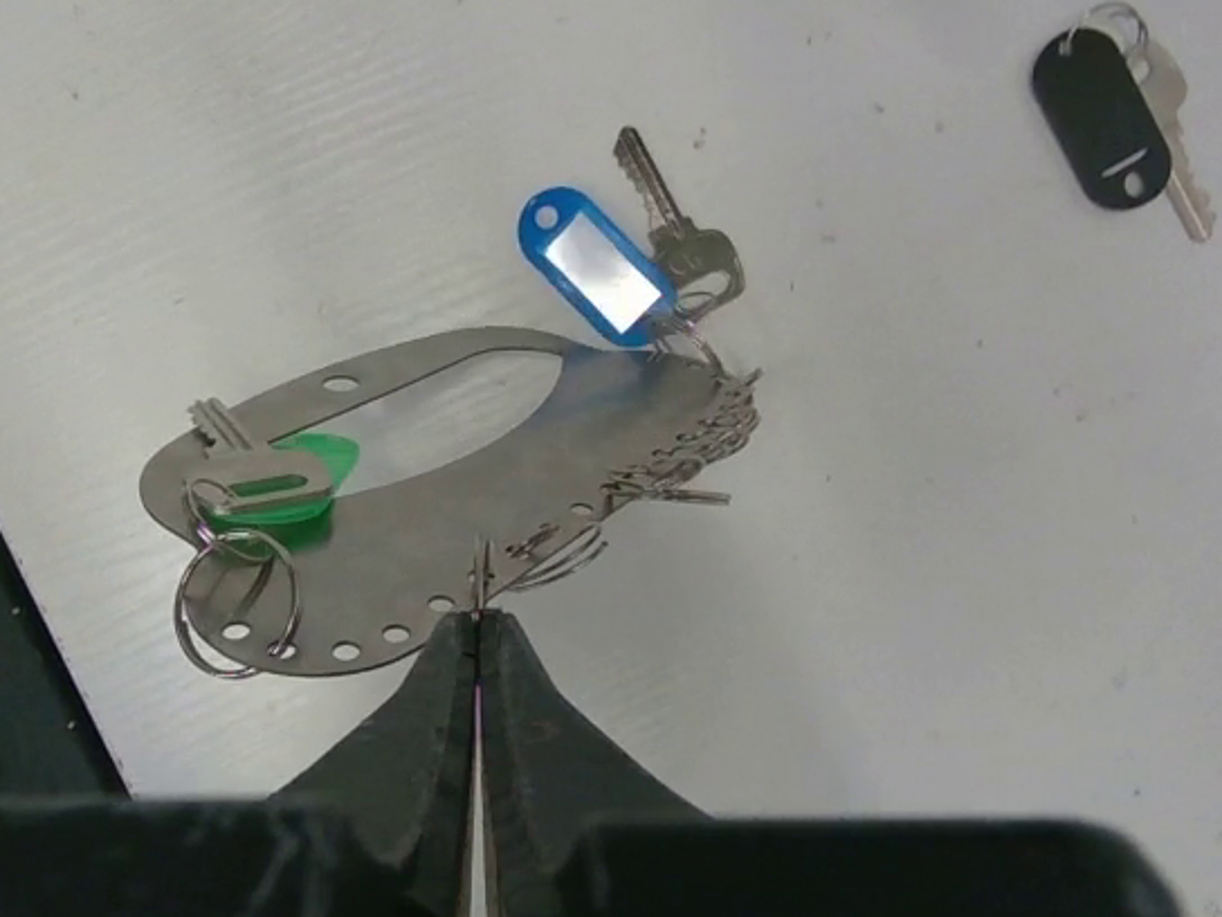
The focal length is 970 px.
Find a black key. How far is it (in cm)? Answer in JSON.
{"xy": [1110, 138], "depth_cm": 24.7}
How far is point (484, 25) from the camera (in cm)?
25.2
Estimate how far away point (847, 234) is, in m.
0.254
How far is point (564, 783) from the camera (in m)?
0.084
